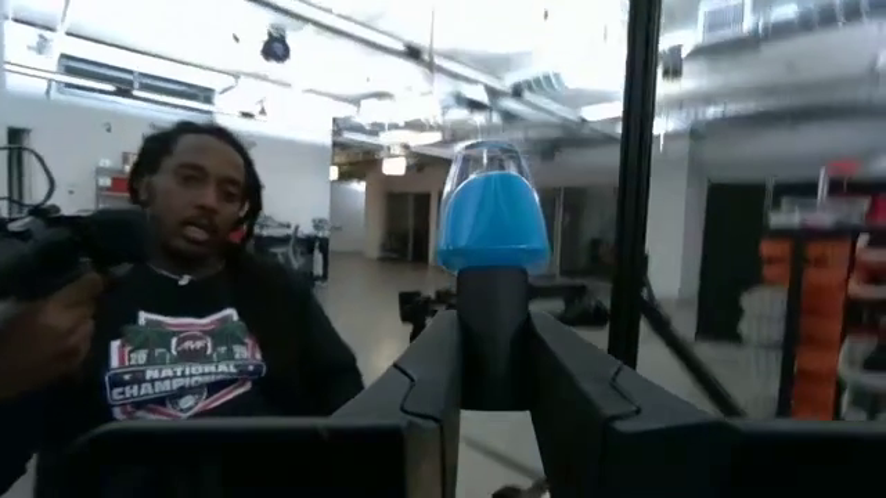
<question>What gripper opening do I need for the blue bottle?</question>
<answer>22 millimetres</answer>
<question>Find the depth of the blue bottle.</question>
<answer>94 millimetres</answer>
